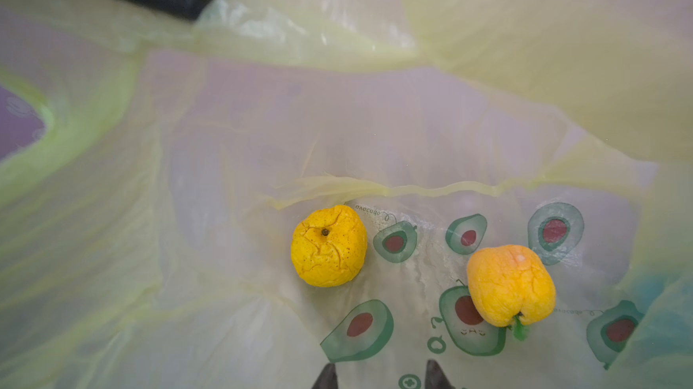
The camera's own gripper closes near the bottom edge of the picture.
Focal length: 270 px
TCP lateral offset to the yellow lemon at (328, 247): 4 centimeters to the left
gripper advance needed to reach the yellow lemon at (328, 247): 12 centimeters
